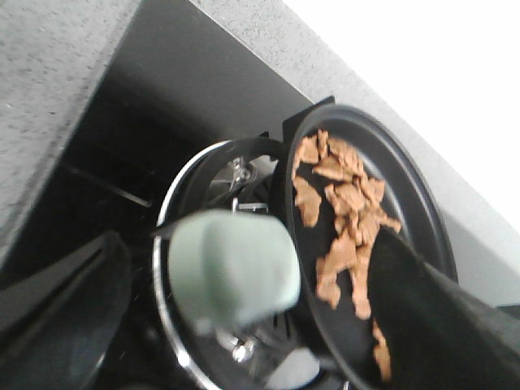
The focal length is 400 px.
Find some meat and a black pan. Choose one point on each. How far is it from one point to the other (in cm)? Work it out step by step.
Meat: pixel (307, 201), depth ≈ 22.8 cm
Black pan: pixel (426, 237), depth ≈ 28.9 cm
Gap across the image ≈ 9.8 cm
Depth gap = 28.9 - 22.8 = 6.1 cm
Straight-line distance = sqrt(gap across the image^2 + depth gap^2) = sqrt(9.8^2 + 6.1^2) = 11.5 cm
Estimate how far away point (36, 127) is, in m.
0.208
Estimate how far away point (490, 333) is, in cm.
6.8
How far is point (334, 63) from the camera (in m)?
0.452
